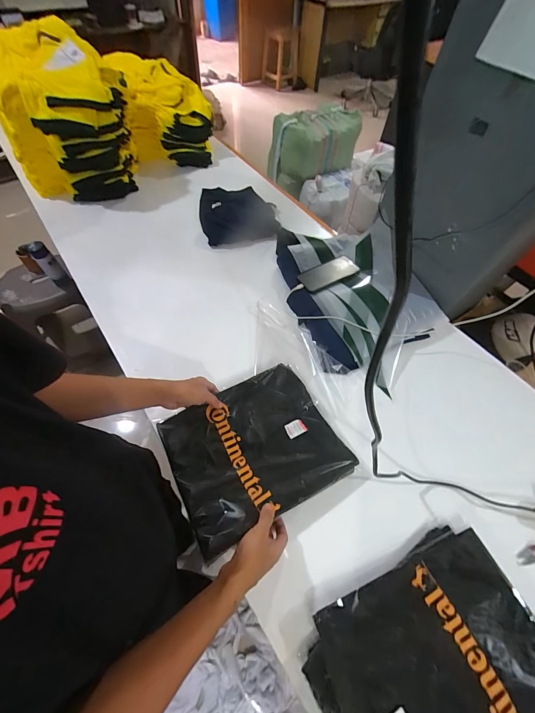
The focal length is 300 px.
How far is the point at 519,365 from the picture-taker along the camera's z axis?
87.9cm

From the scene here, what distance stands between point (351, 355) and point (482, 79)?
0.572 metres

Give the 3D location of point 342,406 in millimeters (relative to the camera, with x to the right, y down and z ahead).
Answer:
(176, 118, 724)

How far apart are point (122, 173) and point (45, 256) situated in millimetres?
491

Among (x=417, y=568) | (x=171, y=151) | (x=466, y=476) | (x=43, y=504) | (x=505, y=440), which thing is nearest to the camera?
(x=43, y=504)

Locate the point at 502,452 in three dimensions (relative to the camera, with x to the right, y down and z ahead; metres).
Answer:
(0.536, 0.219, 0.702)

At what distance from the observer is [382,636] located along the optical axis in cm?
49.0

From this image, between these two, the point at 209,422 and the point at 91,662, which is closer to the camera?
the point at 91,662

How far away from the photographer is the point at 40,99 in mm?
833

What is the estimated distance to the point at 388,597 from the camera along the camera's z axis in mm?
521

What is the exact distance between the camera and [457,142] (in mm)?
630

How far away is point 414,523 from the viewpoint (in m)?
0.594

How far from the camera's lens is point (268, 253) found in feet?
3.164

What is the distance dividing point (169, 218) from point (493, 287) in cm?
114.5

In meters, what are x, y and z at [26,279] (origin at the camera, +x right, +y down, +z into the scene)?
(-1.055, -0.339, 1.321)

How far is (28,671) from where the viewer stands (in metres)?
0.319

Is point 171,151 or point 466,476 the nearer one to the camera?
point 466,476

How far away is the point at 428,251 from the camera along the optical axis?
765 mm

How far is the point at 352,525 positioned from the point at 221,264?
78.5cm

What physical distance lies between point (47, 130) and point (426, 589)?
1.464m

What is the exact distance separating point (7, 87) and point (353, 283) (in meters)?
1.132

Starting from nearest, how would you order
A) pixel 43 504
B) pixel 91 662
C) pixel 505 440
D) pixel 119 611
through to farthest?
pixel 43 504, pixel 91 662, pixel 119 611, pixel 505 440

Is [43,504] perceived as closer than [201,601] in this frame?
Yes
